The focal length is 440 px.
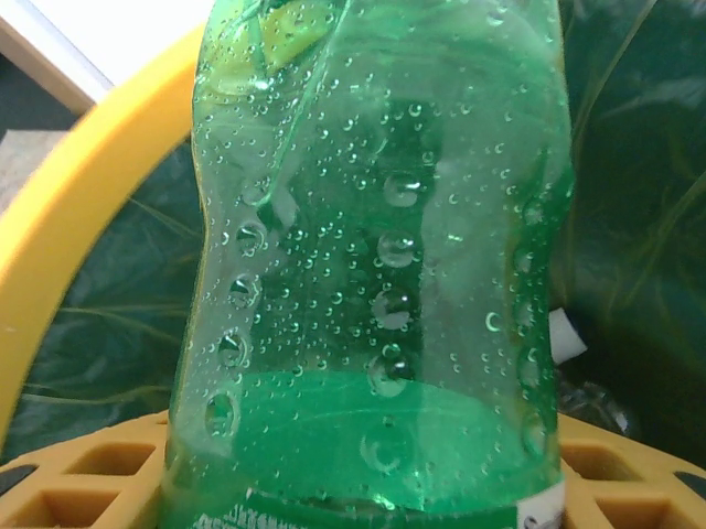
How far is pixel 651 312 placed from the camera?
207mm

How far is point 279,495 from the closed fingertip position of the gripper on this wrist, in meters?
0.04

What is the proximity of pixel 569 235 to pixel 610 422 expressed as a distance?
10.1 centimetres

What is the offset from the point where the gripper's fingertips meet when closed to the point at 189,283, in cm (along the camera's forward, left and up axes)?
(6.4, 5.9, 2.6)

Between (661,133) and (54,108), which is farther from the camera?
(54,108)

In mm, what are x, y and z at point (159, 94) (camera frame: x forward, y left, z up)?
(122, 54, 47)

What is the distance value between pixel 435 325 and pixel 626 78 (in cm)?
11.7

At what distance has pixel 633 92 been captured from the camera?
5.15 inches

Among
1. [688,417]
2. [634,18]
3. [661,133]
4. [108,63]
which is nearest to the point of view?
[634,18]

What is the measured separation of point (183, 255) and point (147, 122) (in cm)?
4.7

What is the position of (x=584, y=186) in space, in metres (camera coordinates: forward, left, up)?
(0.169, -0.092, 0.029)

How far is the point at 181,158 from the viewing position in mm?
135

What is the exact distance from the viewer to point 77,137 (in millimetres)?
121

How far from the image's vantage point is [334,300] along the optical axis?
61mm

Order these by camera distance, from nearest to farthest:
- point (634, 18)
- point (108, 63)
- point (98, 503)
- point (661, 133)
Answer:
point (98, 503) → point (634, 18) → point (661, 133) → point (108, 63)

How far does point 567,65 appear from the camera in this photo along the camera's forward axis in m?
0.13

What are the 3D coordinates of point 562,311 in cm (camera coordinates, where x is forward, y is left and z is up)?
(26.7, -13.0, -3.1)

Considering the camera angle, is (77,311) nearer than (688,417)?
Yes

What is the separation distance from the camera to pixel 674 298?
0.617 ft

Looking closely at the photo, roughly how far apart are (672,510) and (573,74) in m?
0.12

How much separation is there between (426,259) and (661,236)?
0.15 m

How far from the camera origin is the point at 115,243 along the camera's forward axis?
13.3cm

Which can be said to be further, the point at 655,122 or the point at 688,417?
the point at 688,417

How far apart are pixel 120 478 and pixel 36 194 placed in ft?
0.30

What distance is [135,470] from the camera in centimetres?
7.2

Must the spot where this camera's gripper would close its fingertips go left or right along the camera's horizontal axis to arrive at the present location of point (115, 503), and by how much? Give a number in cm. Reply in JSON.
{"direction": "left", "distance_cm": 3.1}

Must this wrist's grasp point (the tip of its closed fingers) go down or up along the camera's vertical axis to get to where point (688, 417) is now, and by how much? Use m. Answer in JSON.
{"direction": "down", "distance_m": 0.045}
